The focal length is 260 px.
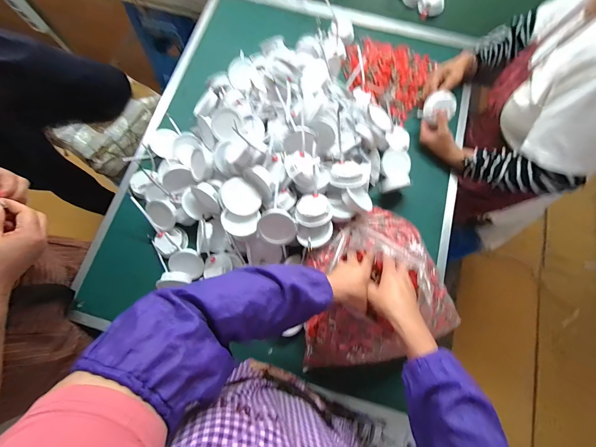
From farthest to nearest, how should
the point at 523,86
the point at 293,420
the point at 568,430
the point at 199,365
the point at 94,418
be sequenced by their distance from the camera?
1. the point at 568,430
2. the point at 523,86
3. the point at 293,420
4. the point at 199,365
5. the point at 94,418

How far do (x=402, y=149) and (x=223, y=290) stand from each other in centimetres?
56.6

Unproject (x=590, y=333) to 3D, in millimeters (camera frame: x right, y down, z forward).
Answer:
(1523, 574, 1354)

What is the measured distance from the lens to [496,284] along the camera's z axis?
1.387m

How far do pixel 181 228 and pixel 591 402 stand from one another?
2014mm

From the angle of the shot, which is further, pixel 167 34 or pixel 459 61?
pixel 167 34

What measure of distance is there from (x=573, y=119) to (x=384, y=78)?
390mm

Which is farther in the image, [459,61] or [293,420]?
[459,61]

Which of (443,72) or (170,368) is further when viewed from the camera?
(443,72)

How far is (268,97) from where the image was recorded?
54.8cm

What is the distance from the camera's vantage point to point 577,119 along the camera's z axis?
0.470 meters

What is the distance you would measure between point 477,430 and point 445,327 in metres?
0.243

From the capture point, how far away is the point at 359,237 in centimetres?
51.4

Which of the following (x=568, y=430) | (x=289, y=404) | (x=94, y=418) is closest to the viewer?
(x=94, y=418)

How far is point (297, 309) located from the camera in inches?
13.38

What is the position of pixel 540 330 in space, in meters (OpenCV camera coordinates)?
(1.220, 0.539, 1.313)

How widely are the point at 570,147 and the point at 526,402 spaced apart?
4.346 feet

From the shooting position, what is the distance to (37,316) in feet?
1.487

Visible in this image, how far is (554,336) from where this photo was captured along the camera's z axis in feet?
4.158

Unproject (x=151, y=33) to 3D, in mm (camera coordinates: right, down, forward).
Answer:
(-698, -907, 1252)

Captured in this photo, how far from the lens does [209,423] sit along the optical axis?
235mm

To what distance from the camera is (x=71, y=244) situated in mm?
650

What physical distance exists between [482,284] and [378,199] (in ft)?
3.928
